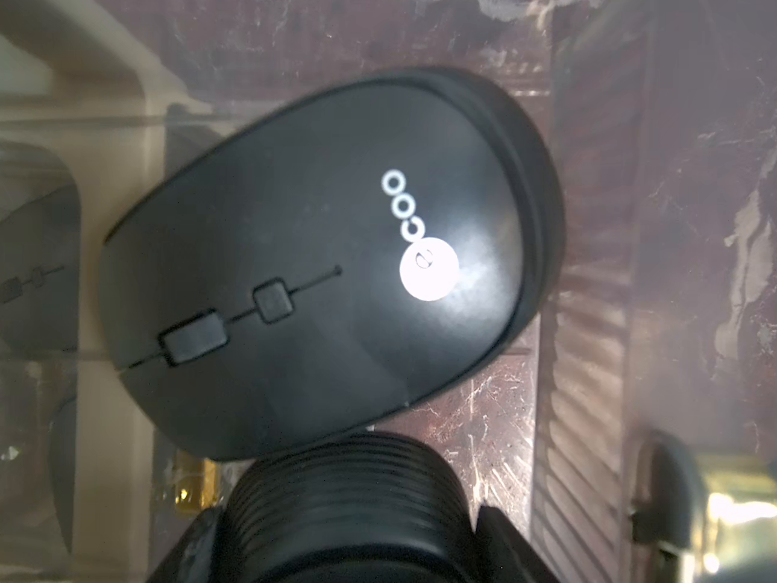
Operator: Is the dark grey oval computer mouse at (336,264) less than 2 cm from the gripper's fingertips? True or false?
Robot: false
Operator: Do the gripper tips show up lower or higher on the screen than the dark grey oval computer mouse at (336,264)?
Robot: lower
